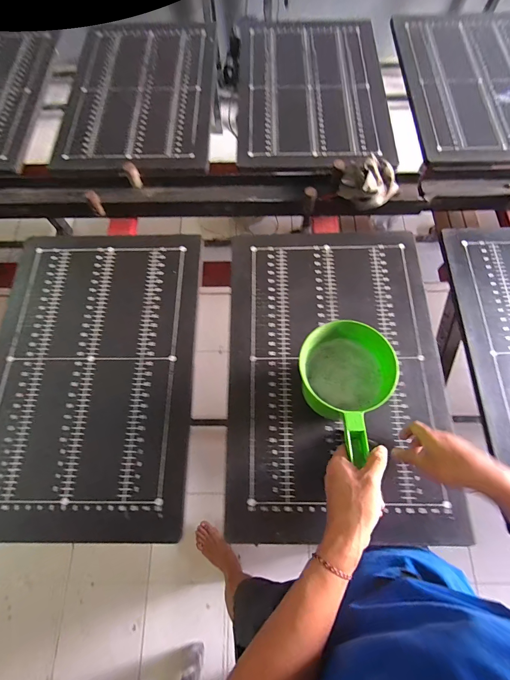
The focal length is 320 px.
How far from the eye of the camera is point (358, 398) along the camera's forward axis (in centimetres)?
50.8

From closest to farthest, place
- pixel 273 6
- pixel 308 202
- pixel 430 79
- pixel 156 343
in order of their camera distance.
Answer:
pixel 156 343 → pixel 308 202 → pixel 430 79 → pixel 273 6

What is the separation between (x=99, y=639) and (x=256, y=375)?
1386 mm

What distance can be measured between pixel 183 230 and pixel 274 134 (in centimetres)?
108.6

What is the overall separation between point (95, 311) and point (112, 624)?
1.319 meters

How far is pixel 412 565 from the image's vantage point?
0.451 m

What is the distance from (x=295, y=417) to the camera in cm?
58.3

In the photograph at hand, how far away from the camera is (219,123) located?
2071 millimetres

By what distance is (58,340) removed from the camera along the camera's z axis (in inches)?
25.53

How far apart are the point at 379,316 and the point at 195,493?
105.7 centimetres

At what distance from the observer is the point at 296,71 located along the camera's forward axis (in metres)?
0.937

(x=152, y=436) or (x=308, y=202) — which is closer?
(x=152, y=436)

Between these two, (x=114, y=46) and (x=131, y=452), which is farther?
(x=114, y=46)

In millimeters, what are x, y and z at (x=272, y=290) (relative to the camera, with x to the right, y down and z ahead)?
(37, -105, 674)

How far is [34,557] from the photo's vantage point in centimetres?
129.9

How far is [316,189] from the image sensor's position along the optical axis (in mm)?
720

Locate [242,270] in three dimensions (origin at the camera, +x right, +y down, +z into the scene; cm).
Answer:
(-2.7, -15.0, 69.5)

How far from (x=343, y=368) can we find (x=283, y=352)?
135mm

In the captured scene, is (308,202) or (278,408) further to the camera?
(308,202)

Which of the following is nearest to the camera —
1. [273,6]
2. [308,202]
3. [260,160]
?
[308,202]

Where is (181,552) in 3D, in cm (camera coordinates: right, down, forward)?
(-29.2, 84.3, 127.8)

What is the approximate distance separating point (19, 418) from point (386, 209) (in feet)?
2.840

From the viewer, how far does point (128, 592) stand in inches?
49.90
